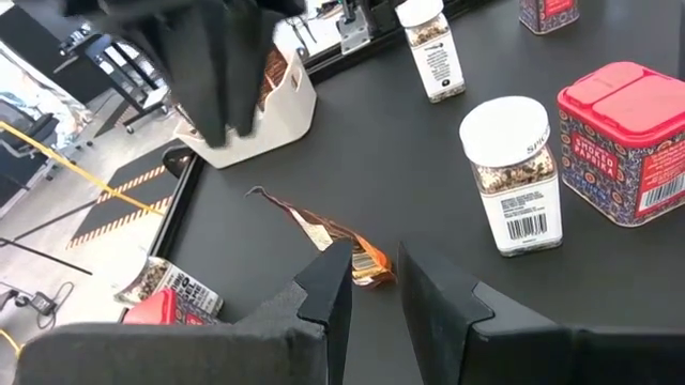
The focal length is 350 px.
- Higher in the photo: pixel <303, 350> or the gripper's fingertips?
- The gripper's fingertips.
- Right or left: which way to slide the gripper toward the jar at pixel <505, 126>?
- Right.
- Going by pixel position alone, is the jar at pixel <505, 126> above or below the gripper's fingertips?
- Above.
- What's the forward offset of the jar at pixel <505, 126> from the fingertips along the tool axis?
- About 9 cm.
